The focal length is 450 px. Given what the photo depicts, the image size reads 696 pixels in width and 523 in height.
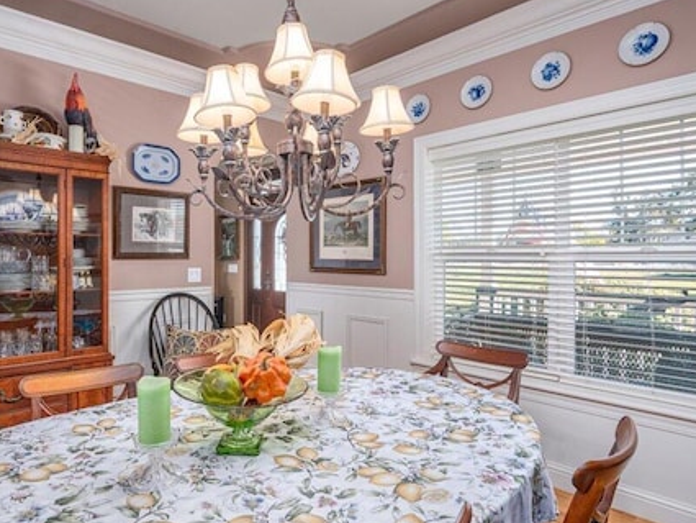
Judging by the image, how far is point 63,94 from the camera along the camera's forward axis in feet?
8.44

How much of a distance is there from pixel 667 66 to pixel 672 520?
2.06 meters

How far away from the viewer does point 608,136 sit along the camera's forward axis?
248 centimetres

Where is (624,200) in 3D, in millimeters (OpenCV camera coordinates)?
(1333, -299, 2440)

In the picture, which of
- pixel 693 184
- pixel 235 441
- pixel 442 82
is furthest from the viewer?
pixel 442 82

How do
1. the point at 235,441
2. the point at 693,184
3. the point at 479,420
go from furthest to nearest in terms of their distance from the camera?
the point at 693,184
the point at 479,420
the point at 235,441

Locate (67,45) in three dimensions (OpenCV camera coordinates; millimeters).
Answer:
(-1717, -1324, 2535)

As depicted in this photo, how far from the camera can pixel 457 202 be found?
9.92 feet

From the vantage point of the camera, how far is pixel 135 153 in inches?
115

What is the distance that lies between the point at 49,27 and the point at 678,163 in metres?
3.38

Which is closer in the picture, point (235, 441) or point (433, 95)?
point (235, 441)

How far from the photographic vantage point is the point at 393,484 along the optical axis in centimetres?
105

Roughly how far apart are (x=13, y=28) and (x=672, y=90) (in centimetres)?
338

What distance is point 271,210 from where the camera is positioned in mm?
1731

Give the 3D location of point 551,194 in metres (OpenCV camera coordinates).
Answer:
(1.09, -0.37, 2.66)

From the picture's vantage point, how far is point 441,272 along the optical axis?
3093 mm

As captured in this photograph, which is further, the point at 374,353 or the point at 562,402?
the point at 374,353

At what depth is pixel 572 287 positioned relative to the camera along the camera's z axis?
2.60 meters

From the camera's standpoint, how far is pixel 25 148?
2129 millimetres

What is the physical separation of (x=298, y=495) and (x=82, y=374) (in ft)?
3.38

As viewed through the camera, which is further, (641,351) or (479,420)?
(641,351)

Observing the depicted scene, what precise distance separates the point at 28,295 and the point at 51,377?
1.11 metres

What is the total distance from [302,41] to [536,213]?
5.90 ft
